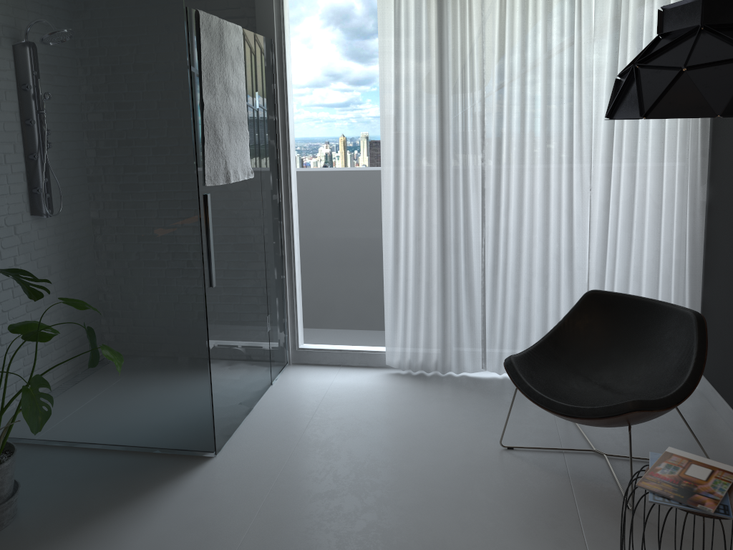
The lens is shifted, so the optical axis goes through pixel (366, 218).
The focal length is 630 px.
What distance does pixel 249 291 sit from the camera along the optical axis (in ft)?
11.5

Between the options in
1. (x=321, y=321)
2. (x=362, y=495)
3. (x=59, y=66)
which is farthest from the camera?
(x=321, y=321)

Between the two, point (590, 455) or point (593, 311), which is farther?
point (593, 311)

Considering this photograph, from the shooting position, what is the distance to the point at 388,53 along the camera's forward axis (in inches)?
147

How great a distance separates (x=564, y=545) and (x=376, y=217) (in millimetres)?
2179

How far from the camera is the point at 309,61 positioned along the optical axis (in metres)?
3.96

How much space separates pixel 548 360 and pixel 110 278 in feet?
7.13

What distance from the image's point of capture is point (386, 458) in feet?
9.85

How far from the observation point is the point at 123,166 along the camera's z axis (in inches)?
115

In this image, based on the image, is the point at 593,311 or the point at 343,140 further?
the point at 343,140

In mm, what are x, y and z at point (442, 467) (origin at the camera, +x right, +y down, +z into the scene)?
(348, 1146, 2914)

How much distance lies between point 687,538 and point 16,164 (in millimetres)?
3288

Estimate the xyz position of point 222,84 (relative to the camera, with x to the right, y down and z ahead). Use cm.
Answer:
(-71, -66, 311)

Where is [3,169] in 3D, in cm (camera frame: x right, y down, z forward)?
(-174, -24, 303)

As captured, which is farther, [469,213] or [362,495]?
[469,213]

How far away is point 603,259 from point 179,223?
2.36 metres

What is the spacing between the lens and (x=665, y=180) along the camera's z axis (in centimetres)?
361

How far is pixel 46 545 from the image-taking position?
2440 millimetres

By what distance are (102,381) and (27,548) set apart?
829 mm

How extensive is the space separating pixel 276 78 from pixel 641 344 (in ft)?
8.36

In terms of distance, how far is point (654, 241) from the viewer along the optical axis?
11.9 ft

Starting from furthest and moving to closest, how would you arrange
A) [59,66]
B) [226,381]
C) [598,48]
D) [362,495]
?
[598,48] → [226,381] → [59,66] → [362,495]

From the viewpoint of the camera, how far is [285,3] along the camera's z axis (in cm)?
392
